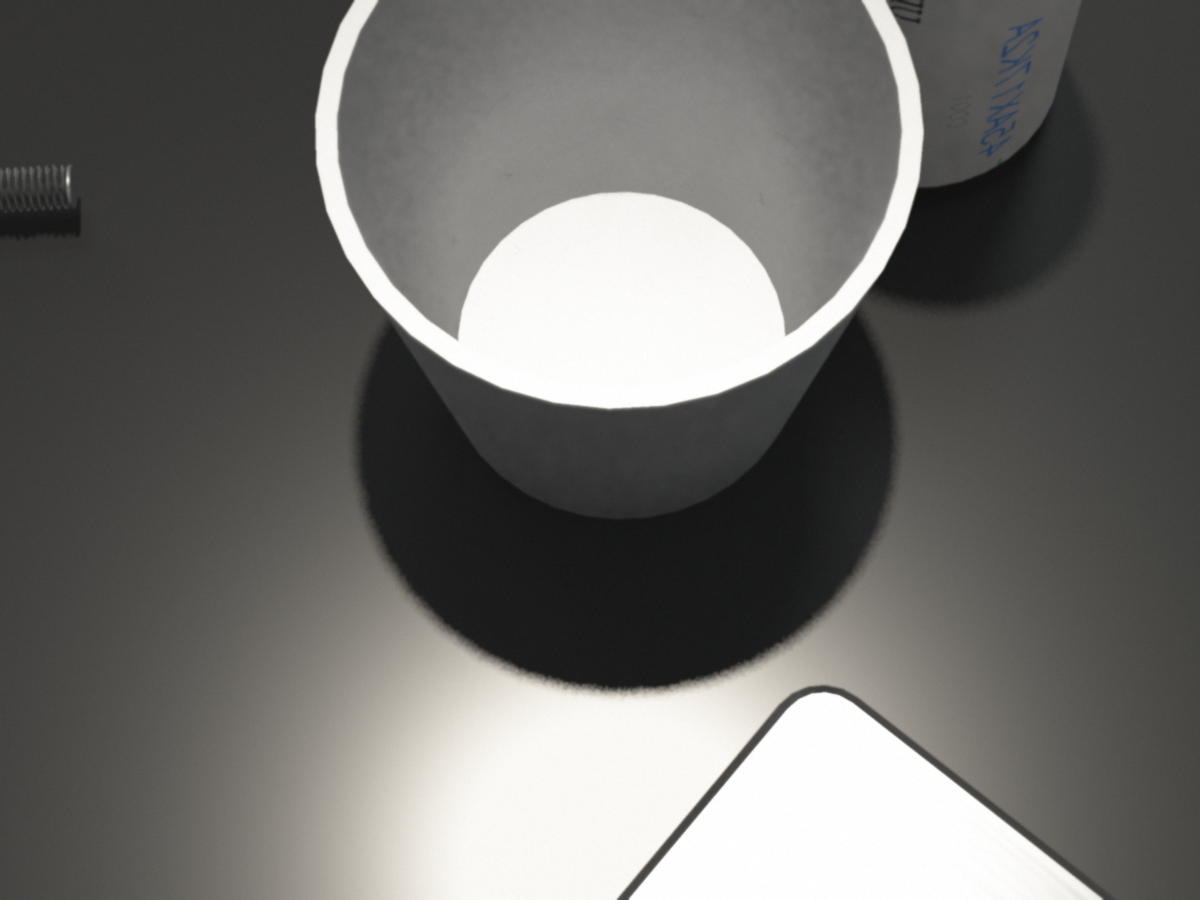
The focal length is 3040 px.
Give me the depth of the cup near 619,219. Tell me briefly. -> That's 0.531 metres.
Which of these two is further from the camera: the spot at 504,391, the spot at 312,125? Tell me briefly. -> The spot at 312,125 is deeper.
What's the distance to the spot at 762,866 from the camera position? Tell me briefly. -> 0.483 metres, roughly.
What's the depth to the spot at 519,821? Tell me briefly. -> It's about 0.498 metres away.
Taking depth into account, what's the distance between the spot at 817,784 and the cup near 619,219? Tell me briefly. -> My estimate is 0.108 metres.
